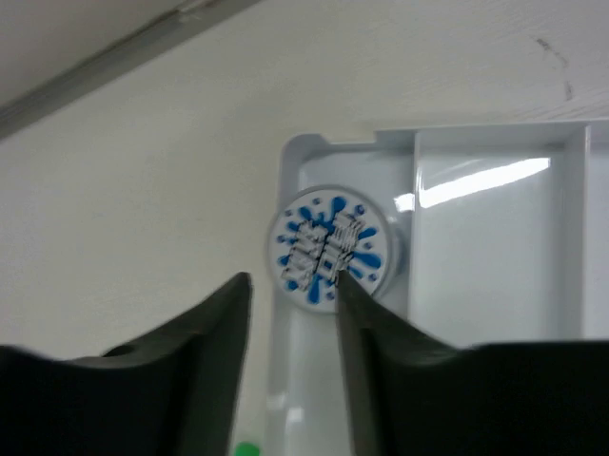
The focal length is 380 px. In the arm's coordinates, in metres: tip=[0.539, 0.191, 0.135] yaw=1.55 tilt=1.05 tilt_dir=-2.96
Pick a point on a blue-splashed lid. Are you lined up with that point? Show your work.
Blue-splashed lid: at (328, 245)
Where the gripper would land if lowered straight down: (318, 279)
Offset right in the image ≈ 0.006 m
Offset up in the image ≈ 0.016 m
Image right, in the arm's axes = (cos(yaw), sin(yaw)) = (cos(1.55), sin(1.55)) = (0.021, 1.000)
Image up, in the arm's axes = (-sin(yaw), cos(yaw)) = (-1.000, 0.021)
Move = offset right · image right + offset up · image up = 0.006 · (0.021, 1.000) + 0.016 · (-1.000, 0.021) = (-0.016, 0.006) m
Target = tip + move = (0.539, 0.191) + (-0.016, 0.006) = (0.523, 0.197) m
Distance to move = √((-0.016)² + 0.006²) = 0.017 m
Lined up (within 0.02 m)? 0.017 < 0.02, so yes
